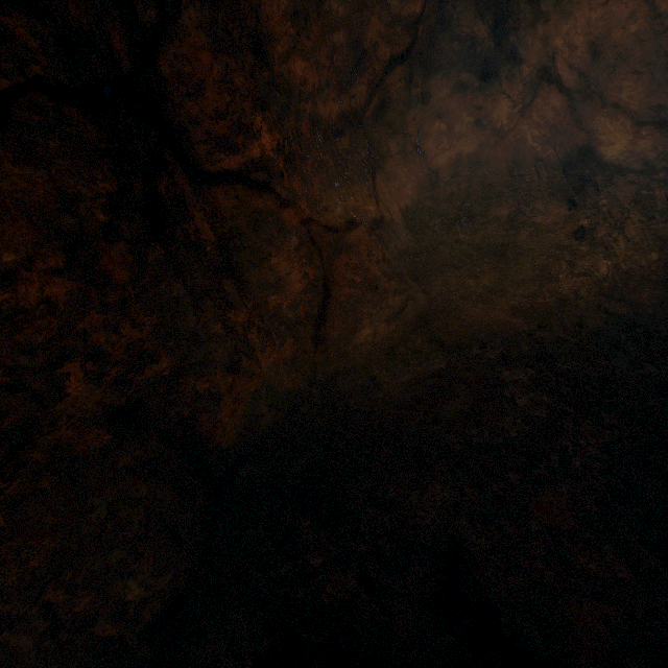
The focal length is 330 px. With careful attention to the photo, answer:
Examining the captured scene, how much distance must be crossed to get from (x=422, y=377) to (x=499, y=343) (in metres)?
0.77

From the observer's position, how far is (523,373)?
2740 millimetres

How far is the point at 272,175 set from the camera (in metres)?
2.65

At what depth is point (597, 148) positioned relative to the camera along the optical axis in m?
5.68

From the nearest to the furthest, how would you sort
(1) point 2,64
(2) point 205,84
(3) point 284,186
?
(1) point 2,64 < (2) point 205,84 < (3) point 284,186

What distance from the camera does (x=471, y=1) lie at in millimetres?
5273

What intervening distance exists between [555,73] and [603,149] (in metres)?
1.48

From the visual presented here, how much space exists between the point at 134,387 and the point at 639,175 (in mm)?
7178

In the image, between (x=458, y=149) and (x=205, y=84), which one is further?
(x=458, y=149)

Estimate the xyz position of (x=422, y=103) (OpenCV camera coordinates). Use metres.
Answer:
(1.59, -4.15, 6.03)

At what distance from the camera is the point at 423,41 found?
4836 mm

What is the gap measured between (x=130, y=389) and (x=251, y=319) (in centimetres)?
104

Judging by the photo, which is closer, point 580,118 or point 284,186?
point 284,186

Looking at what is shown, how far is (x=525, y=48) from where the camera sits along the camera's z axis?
17.6 ft

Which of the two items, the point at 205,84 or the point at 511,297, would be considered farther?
the point at 511,297

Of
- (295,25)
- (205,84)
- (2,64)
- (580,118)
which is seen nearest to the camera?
(2,64)

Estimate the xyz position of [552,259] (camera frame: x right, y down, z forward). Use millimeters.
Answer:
(2527, -862, 3859)

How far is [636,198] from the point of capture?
4574mm

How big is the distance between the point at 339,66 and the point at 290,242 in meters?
2.29

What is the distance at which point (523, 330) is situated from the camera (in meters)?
3.06

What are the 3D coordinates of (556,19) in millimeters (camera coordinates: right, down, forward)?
(3357, -4740, 5031)

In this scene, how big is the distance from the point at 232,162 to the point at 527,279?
3.30 metres

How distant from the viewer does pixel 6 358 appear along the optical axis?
5.21ft
